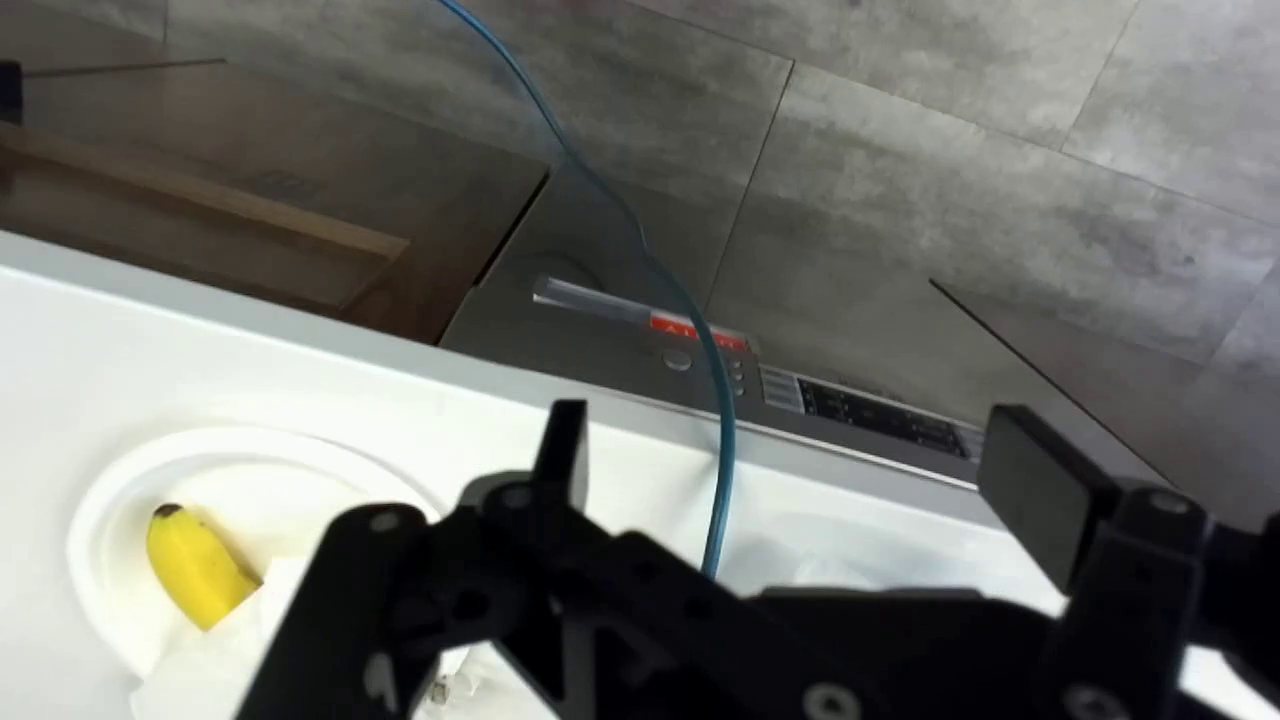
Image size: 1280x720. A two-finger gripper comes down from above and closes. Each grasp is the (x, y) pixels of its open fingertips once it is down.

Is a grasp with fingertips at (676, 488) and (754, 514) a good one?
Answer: Yes

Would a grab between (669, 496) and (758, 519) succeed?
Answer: Yes

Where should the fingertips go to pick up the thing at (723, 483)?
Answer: [[691, 495], [743, 505]]

